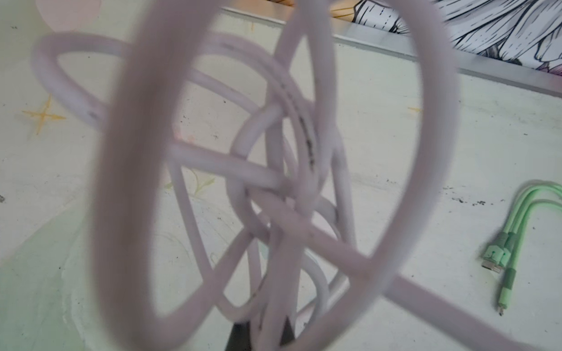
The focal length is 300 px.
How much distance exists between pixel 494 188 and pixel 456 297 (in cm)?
10.4

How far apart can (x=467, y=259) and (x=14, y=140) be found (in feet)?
1.216

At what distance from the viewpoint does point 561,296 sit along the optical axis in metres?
0.286

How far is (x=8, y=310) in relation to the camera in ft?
0.619

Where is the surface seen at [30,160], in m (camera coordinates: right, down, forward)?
(-0.183, -0.010, 0.210)

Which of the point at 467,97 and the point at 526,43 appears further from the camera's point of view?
the point at 526,43

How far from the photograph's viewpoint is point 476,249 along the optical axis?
10.92 inches

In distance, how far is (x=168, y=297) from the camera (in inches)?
8.36

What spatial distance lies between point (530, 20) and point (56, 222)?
0.450 metres

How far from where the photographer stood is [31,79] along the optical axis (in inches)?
8.76

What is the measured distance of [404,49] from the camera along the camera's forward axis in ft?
1.075

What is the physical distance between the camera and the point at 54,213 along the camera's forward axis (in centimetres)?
20.7

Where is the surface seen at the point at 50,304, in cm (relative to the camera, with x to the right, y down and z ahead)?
(-15.2, 7.9, 19.5)

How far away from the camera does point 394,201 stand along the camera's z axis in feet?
0.884

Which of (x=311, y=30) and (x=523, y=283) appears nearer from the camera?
(x=311, y=30)

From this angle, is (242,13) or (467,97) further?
(467,97)

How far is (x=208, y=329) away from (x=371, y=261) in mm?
186
